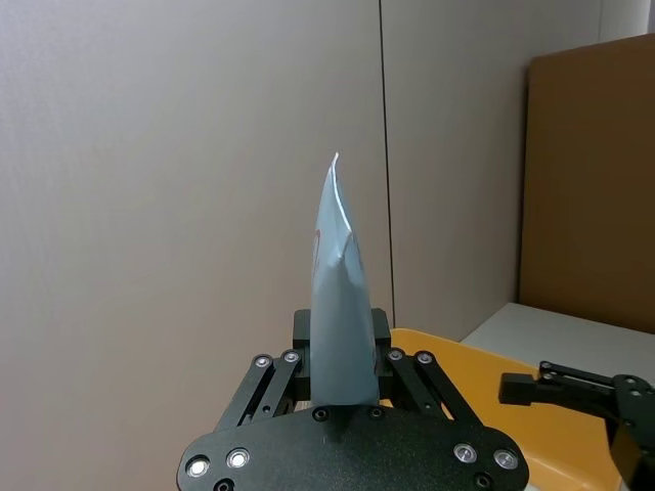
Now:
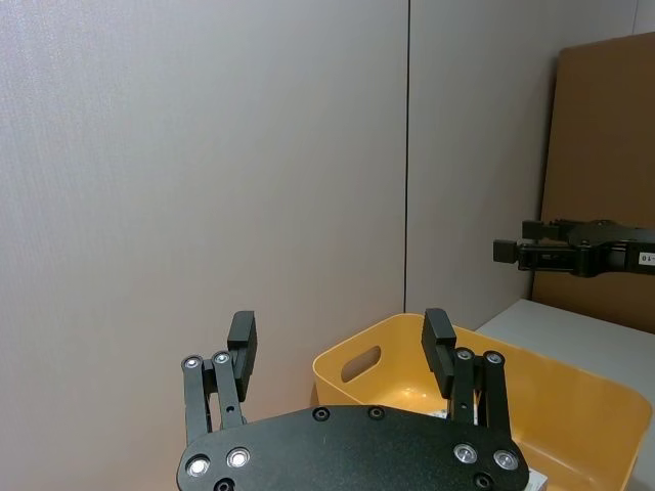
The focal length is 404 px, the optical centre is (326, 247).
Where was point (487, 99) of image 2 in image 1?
[463, 113]
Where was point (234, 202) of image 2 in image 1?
[218, 236]
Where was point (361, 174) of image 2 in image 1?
[343, 197]
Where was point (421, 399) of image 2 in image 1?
hidden
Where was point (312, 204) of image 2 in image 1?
[296, 230]
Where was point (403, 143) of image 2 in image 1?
[383, 163]
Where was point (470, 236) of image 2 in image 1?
[455, 247]
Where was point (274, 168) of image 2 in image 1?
[256, 199]
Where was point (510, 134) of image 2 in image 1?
[487, 144]
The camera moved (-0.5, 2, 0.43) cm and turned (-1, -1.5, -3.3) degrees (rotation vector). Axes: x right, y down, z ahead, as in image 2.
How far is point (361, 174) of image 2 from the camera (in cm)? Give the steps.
Match in image 1: (343, 197)
Lens distortion: small
Corrected for the turn = (343, 197) rotated by (1, 1.5, 3.3) degrees = (357, 191)
Shift in y = 191 - 174 = 17 px
Pixels from centre = 191 - 247 = -56 px
Depth = (focal length * move down - pixels from centre * move ahead) / shift = (404 * 2 - (-56) * 0.43) / 17 = (808 - (-24.08)) / 17 = 832.08 / 17 = 48.9 cm
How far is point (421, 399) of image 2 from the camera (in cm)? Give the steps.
Match in image 1: hidden, so can't triangulate
Depth ≈ 57.8 cm
